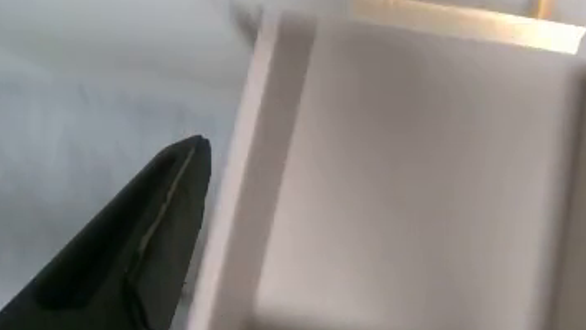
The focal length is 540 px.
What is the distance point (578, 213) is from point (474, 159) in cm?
12.4

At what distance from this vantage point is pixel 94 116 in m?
1.111

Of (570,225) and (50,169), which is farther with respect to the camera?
(50,169)

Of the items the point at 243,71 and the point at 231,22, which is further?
the point at 243,71

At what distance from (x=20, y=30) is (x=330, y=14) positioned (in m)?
0.421

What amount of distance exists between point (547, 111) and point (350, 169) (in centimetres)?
23.0

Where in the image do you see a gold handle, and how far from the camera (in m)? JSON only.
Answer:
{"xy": [466, 15], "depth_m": 0.345}

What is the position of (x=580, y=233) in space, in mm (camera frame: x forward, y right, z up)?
(499, 283, -68)

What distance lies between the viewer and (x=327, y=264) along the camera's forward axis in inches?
23.61

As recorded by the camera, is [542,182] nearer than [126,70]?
Yes

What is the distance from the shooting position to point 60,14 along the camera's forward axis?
1.852ft

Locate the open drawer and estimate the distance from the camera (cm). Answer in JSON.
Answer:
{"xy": [413, 263], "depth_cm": 58.0}

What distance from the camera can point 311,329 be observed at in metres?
0.591

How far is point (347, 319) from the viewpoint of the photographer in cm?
58.5

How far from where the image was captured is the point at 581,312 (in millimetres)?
456

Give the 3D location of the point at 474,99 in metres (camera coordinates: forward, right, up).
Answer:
(0.591, 0.206, 0.074)

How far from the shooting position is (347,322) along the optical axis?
585 mm

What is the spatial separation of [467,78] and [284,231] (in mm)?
271

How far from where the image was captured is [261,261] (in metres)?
0.605
